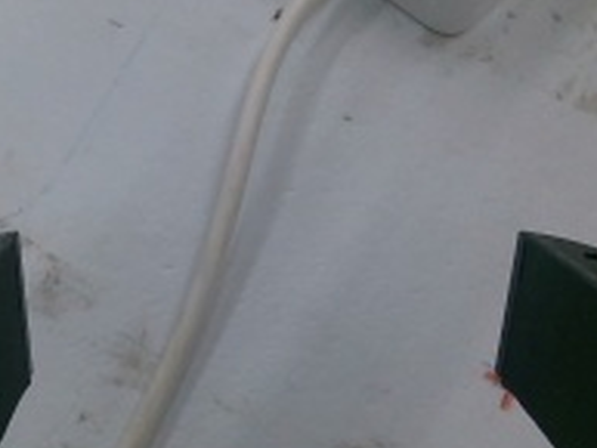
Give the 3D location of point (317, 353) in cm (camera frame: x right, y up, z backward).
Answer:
(0.5, -3.8, -19.8)

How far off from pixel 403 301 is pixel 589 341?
0.362 ft

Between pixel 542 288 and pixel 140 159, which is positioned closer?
pixel 542 288

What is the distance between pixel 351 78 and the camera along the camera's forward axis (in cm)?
22.6

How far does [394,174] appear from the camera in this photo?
0.21m

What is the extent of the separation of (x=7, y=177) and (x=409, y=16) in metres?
0.14

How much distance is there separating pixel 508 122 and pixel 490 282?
0.05 metres

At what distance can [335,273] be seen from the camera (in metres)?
0.20

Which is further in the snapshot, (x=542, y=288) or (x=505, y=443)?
(x=505, y=443)

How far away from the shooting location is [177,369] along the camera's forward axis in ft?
0.64

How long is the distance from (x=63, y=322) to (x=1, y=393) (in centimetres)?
11.5

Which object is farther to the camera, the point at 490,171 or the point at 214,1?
the point at 214,1

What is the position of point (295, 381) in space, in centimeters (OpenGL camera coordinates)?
(-0.1, -4.6, -19.5)

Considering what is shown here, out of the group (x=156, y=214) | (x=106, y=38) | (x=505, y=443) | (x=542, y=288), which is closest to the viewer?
(x=542, y=288)

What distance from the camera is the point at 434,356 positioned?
7.80 inches

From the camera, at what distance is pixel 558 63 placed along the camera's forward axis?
0.744ft

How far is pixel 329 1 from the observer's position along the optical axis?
23.5 centimetres

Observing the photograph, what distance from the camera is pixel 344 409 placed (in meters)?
0.19

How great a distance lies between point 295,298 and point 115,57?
105 mm

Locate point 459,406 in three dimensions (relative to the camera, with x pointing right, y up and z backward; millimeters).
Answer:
(45, -52, -194)

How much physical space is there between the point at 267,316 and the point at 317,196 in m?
0.04

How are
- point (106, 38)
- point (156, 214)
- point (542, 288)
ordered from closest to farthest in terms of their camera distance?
point (542, 288) → point (156, 214) → point (106, 38)

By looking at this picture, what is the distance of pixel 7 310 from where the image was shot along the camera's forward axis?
9.6 centimetres
